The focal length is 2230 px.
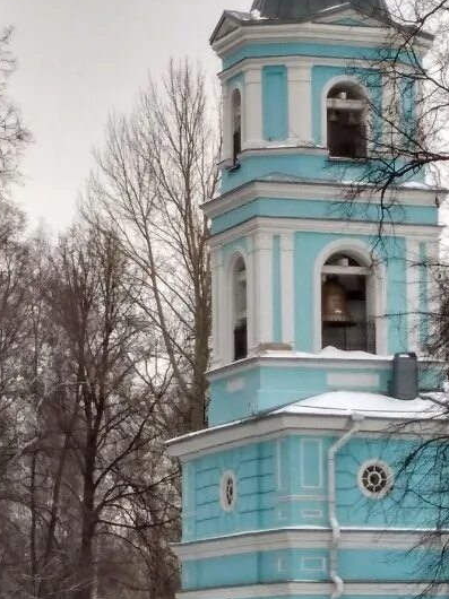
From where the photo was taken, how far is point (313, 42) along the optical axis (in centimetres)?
5397

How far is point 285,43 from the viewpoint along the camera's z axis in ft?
177

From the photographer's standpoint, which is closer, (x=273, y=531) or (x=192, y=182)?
(x=273, y=531)

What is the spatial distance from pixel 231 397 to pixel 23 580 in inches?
652

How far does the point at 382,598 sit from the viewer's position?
2107 inches

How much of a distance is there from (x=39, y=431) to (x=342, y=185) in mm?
36153

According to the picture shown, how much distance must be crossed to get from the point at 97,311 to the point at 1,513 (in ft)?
22.0

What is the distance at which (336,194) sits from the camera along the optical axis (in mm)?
52267

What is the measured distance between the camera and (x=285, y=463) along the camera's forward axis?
2121 inches

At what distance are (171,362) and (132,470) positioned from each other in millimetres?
4379

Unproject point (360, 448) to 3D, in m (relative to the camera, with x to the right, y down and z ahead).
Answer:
(3.31, 3.62, 54.24)

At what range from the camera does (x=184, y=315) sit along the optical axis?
66.6 m

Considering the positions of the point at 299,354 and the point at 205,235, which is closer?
the point at 299,354

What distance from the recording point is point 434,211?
55579 millimetres

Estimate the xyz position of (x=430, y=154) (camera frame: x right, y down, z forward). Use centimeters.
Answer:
(219, -155, 2379)

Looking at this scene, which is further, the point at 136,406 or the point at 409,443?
the point at 136,406

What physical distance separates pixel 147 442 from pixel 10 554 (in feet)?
20.2

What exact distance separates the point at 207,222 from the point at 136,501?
37.9 ft

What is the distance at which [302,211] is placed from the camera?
176 ft

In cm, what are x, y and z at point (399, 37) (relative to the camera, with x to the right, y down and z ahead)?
(192, -287, 2460)

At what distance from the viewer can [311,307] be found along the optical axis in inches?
2128
